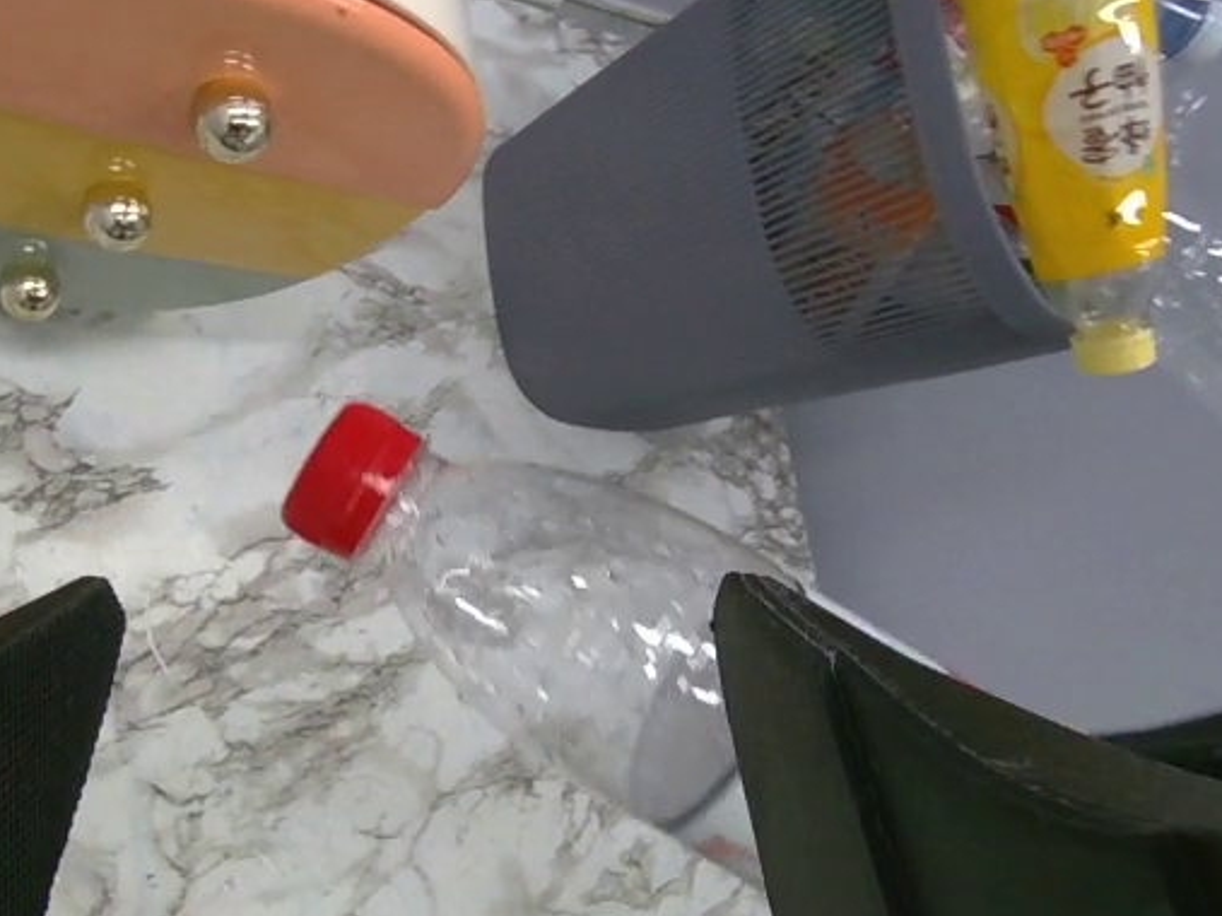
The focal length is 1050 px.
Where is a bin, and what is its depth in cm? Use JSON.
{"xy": [642, 263], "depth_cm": 55.8}
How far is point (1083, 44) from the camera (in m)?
0.405
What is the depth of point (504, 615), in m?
0.207
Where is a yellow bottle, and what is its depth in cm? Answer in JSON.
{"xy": [1073, 71], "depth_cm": 40.9}
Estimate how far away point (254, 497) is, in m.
0.515
